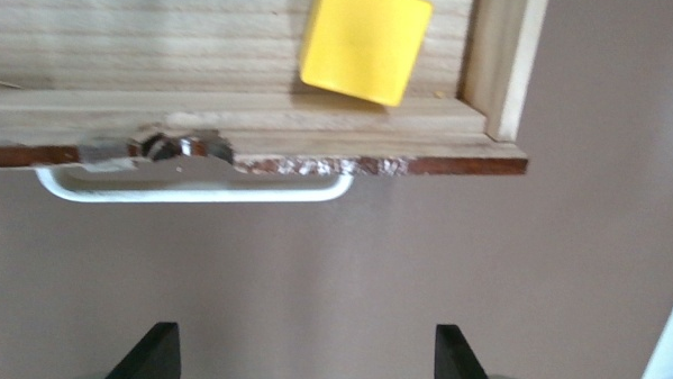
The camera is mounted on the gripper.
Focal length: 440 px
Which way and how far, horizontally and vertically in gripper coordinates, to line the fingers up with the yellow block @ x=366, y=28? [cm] Right: 2.5 centimetres, up: 13.0 centimetres
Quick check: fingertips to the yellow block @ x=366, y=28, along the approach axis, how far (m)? About 0.042 metres
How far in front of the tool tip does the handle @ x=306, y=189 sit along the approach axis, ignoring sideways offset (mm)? About 87 millimetres
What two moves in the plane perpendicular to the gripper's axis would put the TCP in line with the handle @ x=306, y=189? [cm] Left: 0.5 centimetres, up: 5.3 centimetres
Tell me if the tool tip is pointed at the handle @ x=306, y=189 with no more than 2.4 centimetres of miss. No
